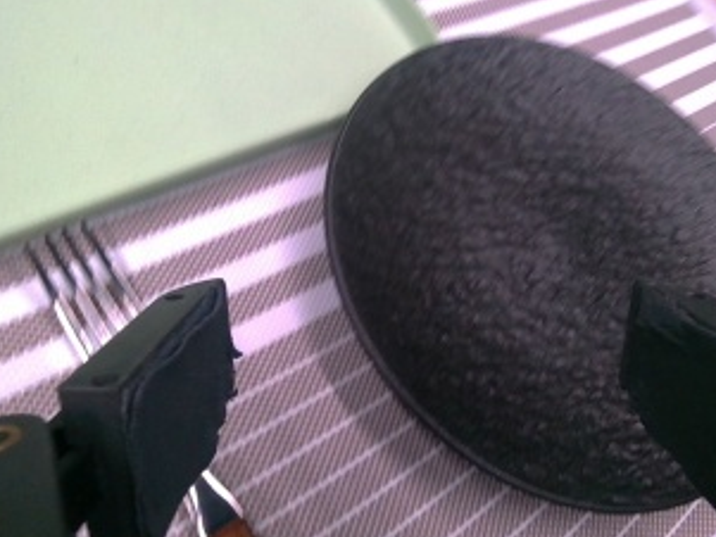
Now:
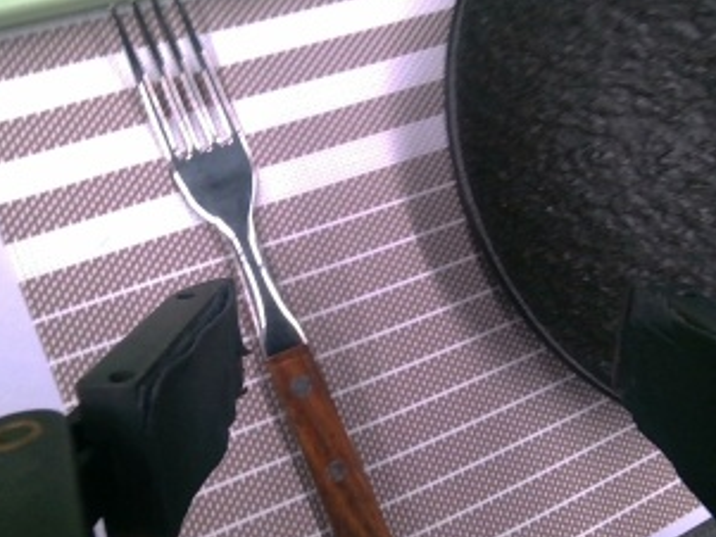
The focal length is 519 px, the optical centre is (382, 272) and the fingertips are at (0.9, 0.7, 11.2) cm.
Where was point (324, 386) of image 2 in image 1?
out of view
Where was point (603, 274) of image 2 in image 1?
[506, 385]
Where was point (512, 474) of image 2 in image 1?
out of view
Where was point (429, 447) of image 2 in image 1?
out of view
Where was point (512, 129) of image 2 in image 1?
[395, 278]
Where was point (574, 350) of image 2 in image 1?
[497, 460]
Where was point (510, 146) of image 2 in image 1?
[396, 292]
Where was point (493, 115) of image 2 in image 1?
[376, 269]
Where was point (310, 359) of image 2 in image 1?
[249, 532]
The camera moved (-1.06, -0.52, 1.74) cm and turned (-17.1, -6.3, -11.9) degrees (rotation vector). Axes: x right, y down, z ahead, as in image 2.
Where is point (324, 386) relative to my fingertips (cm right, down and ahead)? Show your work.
In image 1: out of view, so can't triangulate
Estimated depth ≈ 15.2 cm
Right of the camera = (x - centre x) × depth / focal length = (324 - 382) × 15.2 / 519 = -1.7 cm
Down from the camera = (y - centre y) × depth / focal length = (386 - 272) × 15.2 / 519 = 3.3 cm
From the fingertips = (right, down, depth) - fingertips = (-1.7, 3.3, 15.2) - (0.9, 0.7, 11.2) = (-2.6, 2.6, 4.0) cm
Would the fingertips close on that exact spot? no
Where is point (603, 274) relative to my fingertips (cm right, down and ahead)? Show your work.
In image 1: (506, 385)
Lens distortion: small
With the camera's turn undone = (506, 385) rotated by (17.1, 6.3, 11.9) degrees = (554, 259)
Parallax in x = 554 - 603 = -49 px
Pixels from centre = 554 - 382 = 172 px
Depth = (focal length × move right - pixels from centre × move ahead) / parallax = (519 × (-1.06) - 172 × 1.74) / (-49) = (-550.14 - 299.28) / (-49) = -849.42 / (-49) = 17.3 cm
Right of the camera = (x - centre x) × depth / focal length = (603 - 382) × 17.3 / 519 = 7.4 cm
Down from the camera = (y - centre y) × depth / focal length = (274 - 272) × 17.3 / 519 = 0.1 cm
From the fingertips = (right, down, depth) - fingertips = (7.4, 0.1, 17.3) - (0.9, 0.7, 11.2) = (6.5, -0.6, 6.1) cm
Would the fingertips close on that exact spot? no
